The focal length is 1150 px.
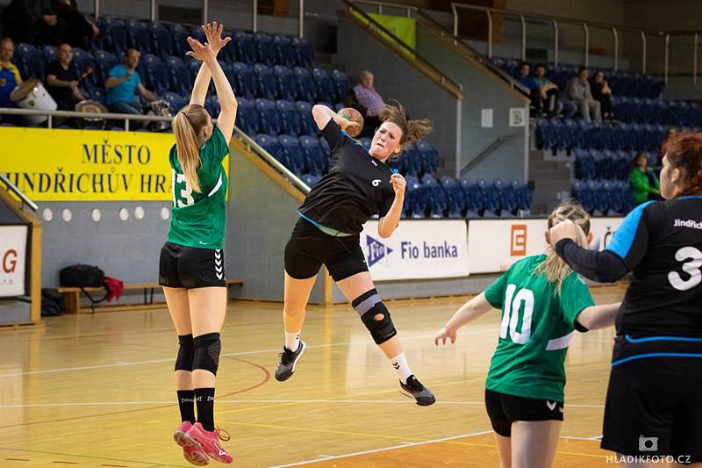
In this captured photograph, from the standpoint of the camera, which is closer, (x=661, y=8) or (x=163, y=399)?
(x=163, y=399)

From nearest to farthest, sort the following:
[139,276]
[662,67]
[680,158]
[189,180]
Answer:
[680,158] → [189,180] → [139,276] → [662,67]

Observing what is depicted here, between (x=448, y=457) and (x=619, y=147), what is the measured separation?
65.3 ft

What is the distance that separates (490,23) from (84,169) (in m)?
12.2

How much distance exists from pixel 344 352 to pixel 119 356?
7.82 ft

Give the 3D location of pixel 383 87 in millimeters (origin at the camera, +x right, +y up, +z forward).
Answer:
(658, 3012, 23609)

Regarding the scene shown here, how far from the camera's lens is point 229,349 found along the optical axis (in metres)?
12.6

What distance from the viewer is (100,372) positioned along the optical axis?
35.6ft

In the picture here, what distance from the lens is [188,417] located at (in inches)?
262

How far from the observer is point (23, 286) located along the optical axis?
1439 cm

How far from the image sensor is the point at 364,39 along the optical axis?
23656mm

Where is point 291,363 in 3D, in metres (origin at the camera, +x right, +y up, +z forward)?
(-0.44, -0.96, 8.45)

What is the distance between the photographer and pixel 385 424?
8.28 metres

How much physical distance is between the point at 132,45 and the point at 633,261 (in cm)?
1631

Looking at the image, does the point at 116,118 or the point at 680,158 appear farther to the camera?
the point at 116,118

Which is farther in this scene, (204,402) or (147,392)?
(147,392)

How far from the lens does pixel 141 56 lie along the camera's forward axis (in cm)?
1912

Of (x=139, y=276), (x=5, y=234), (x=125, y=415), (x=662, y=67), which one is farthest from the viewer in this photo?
(x=662, y=67)

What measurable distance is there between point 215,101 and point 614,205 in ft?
30.0

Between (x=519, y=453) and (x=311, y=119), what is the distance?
634 inches

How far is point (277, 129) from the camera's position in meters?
19.8

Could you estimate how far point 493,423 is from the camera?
4914 millimetres

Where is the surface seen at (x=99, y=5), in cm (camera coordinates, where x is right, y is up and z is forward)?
(-449, 407, 2050)
